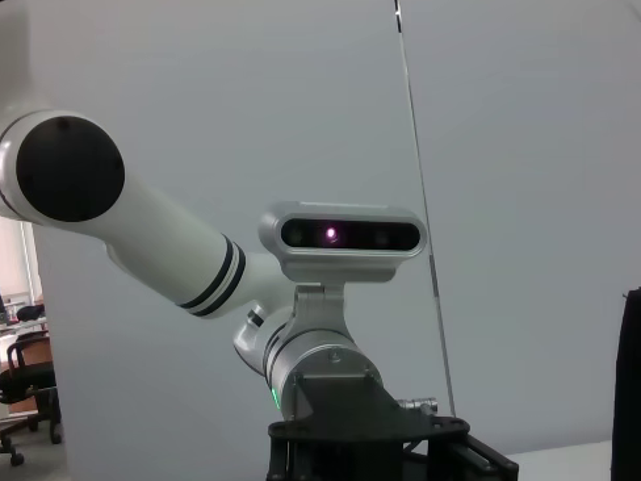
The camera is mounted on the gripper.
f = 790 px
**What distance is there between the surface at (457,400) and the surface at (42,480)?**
About 114.7 in

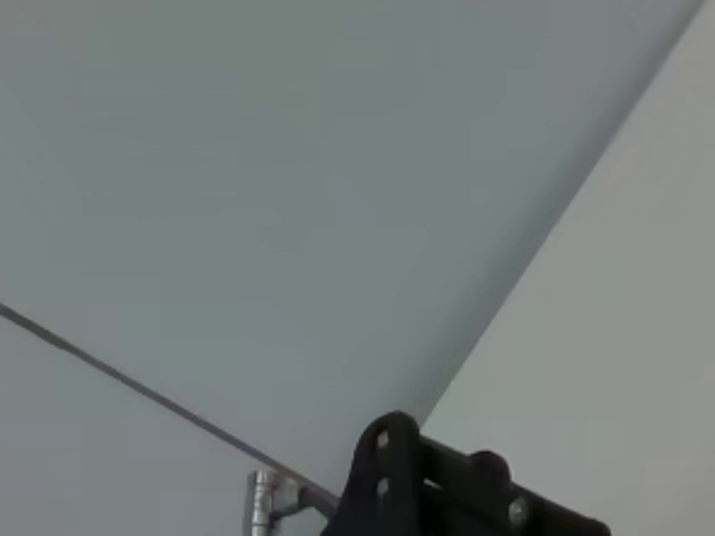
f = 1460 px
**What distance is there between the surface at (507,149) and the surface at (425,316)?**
About 3.6 in

